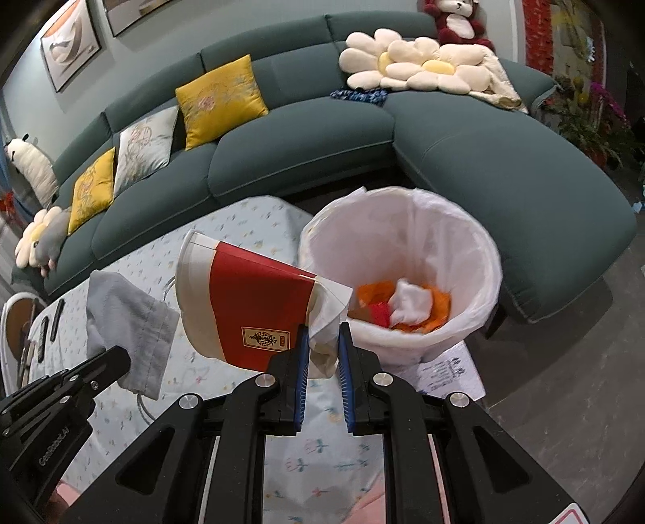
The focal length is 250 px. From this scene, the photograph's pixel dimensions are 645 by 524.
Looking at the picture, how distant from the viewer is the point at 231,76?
846 mm

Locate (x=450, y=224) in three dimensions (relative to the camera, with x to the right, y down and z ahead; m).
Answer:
(0.185, -0.069, 0.331)

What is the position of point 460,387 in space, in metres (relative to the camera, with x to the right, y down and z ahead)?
(0.268, 0.228, 0.400)

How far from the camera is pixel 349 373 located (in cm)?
8.4

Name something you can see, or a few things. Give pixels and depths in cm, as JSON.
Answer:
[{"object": "red-and-white paper cup", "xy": [246, 310], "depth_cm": 11.7}]

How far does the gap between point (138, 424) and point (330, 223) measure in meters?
0.422

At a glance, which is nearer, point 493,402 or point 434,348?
point 434,348

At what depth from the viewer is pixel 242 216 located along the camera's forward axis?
0.449 metres

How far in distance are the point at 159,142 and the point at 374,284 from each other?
3.764 ft

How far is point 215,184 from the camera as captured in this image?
77.6cm

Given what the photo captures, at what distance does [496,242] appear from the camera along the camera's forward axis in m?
0.419

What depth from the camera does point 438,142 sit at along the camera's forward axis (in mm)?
581

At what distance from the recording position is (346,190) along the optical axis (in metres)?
1.128

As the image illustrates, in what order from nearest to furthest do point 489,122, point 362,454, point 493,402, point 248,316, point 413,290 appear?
1. point 248,316
2. point 362,454
3. point 413,290
4. point 493,402
5. point 489,122

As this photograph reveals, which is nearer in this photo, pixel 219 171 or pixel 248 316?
pixel 248 316

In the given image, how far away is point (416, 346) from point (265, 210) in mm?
349

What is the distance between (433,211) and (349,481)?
0.362 meters

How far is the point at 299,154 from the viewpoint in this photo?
76.7 cm
